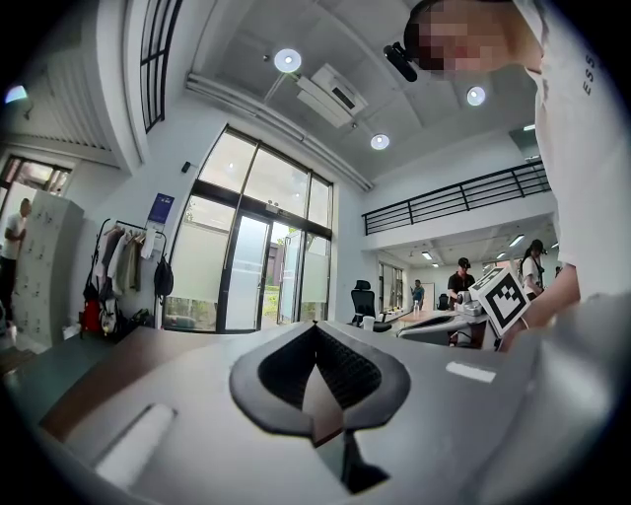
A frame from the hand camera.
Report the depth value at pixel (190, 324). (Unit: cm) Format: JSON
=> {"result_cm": 188.3}
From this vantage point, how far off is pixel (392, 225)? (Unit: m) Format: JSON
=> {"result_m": 4.109}
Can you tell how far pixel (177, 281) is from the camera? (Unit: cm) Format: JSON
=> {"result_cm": 185.9}
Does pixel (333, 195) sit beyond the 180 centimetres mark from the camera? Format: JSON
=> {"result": true}
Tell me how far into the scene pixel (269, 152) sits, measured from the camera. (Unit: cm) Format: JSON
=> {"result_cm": 328.9}
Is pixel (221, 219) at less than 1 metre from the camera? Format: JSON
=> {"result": false}
